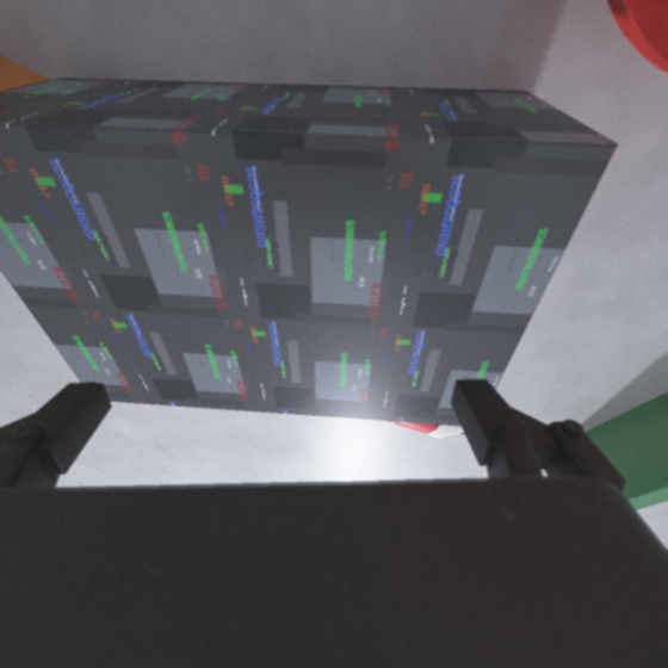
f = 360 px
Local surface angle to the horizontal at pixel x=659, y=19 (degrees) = 52
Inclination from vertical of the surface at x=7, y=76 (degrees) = 0
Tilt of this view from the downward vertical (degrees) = 43
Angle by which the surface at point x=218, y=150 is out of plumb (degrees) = 90
